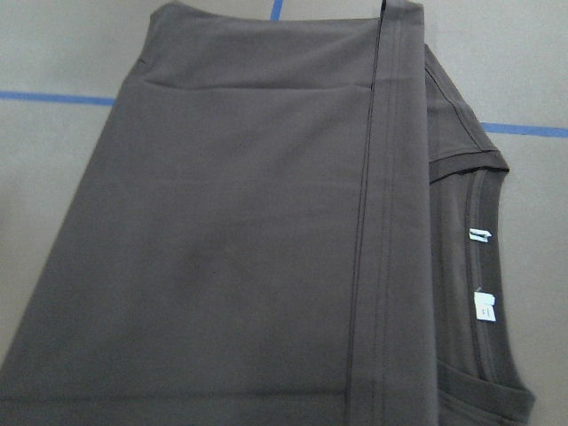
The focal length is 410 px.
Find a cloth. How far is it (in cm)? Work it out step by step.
Position in the image: (264, 261)
Edge pixels: (67, 213), (496, 213)
Apparent size = 496 − 67 = 429 px
True size ≈ 34.8 cm
Distance = focal length × true size ÷ apparent size = 410 × 34.8 ÷ 429 = 33.3 cm
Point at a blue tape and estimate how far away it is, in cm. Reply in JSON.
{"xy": [272, 17], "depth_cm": 44.9}
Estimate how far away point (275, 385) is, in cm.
26.9
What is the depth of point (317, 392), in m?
0.266
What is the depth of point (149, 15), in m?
0.467
